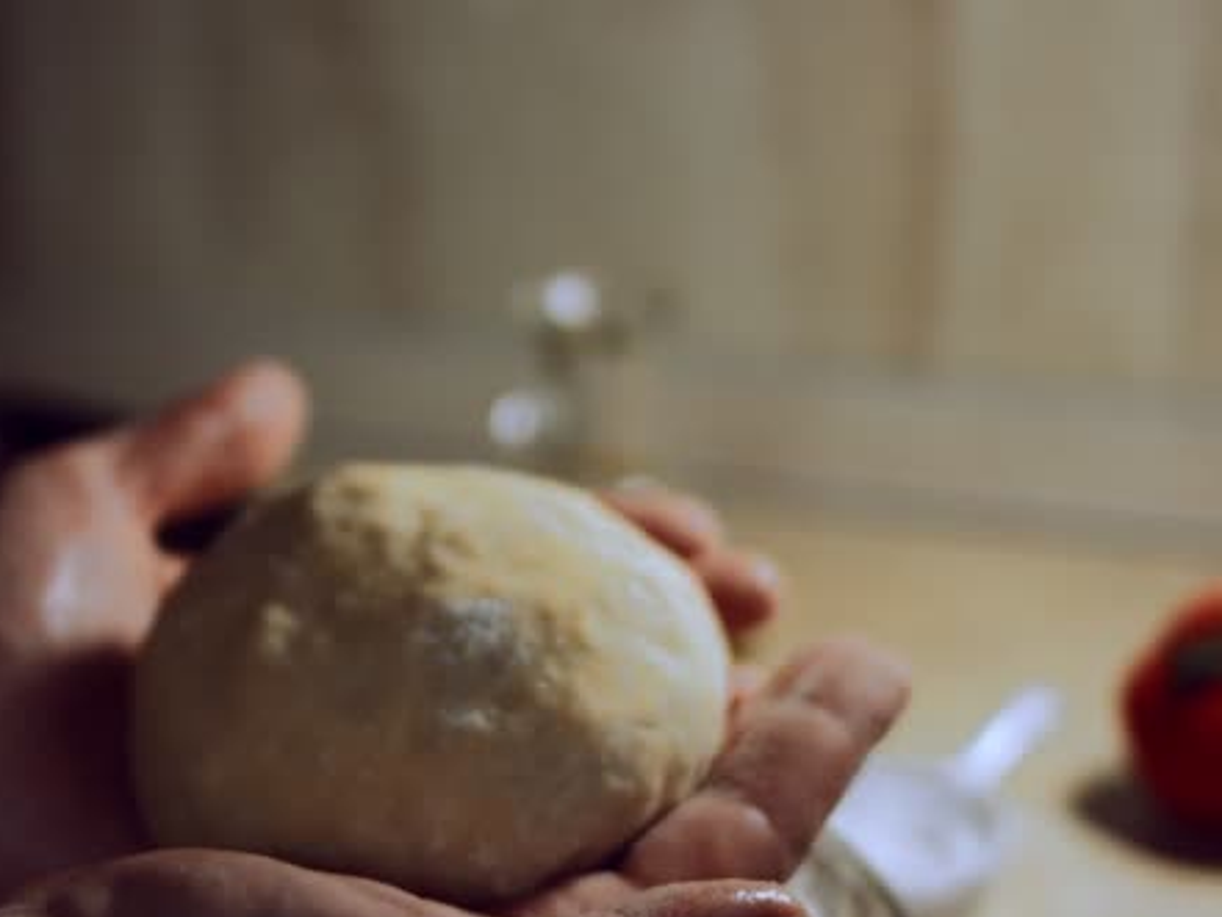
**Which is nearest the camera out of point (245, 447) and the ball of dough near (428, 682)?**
ball of dough near (428, 682)

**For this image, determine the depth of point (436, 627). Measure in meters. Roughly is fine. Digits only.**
0.57

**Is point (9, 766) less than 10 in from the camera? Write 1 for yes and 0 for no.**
0

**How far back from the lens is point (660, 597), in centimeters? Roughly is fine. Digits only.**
58

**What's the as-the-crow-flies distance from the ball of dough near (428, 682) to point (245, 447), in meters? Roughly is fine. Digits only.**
0.14

